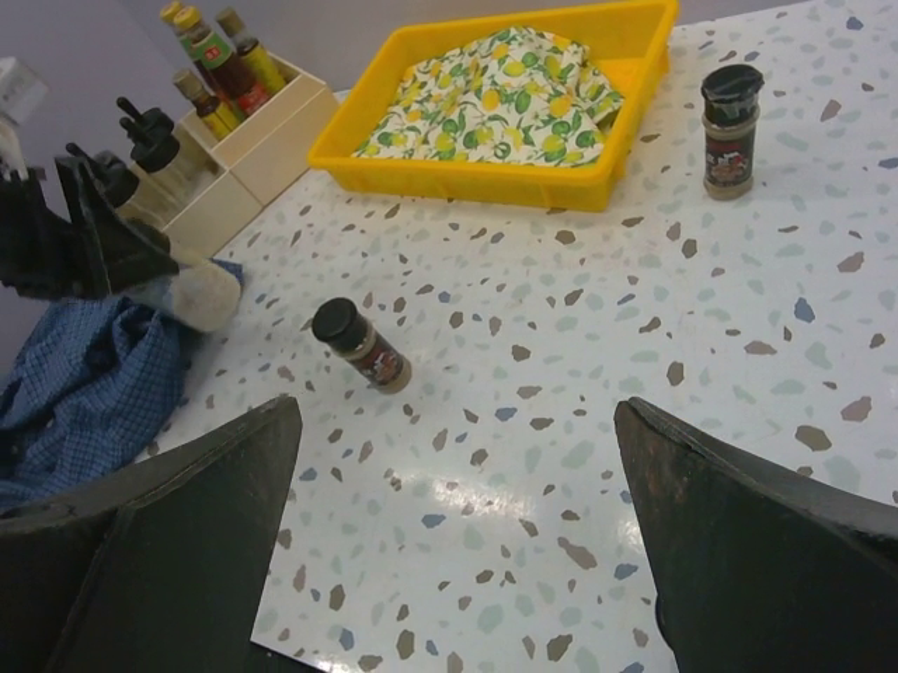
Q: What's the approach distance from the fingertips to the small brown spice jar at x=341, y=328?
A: roughly 20 cm
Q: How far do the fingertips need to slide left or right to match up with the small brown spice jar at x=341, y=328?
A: left 9 cm
